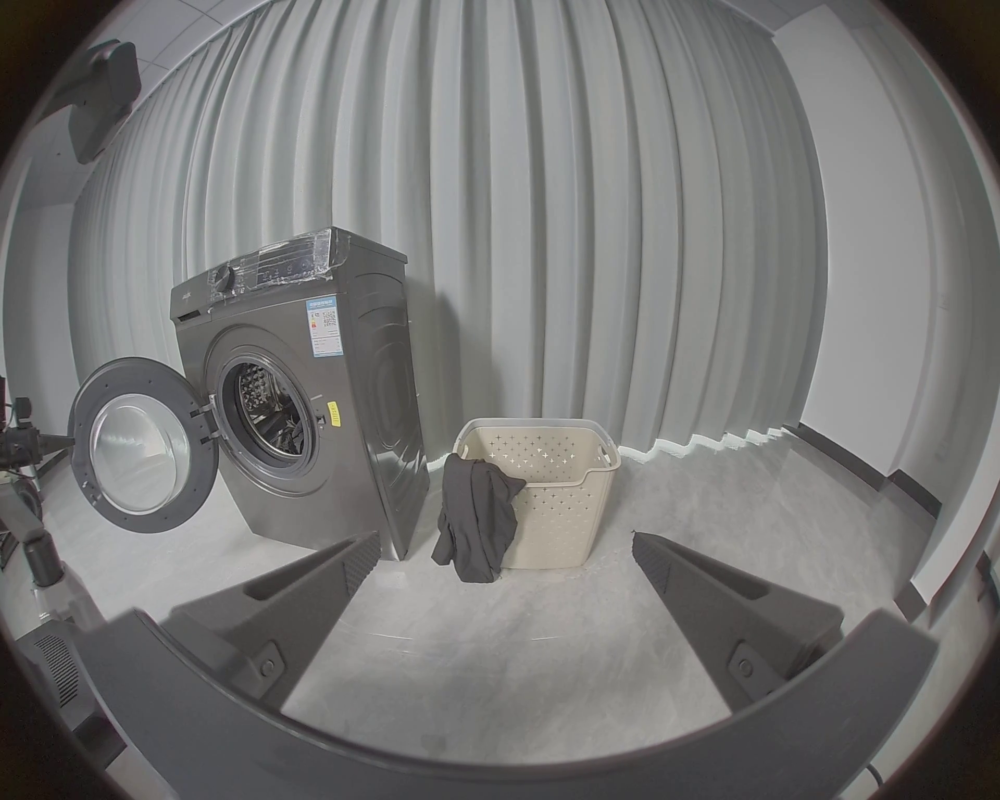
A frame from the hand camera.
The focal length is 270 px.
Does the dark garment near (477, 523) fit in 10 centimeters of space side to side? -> no
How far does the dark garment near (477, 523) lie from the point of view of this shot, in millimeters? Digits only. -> 564
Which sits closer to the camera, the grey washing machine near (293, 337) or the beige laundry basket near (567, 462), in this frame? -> grey washing machine
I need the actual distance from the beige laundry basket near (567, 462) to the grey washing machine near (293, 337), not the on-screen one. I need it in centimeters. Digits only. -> 79
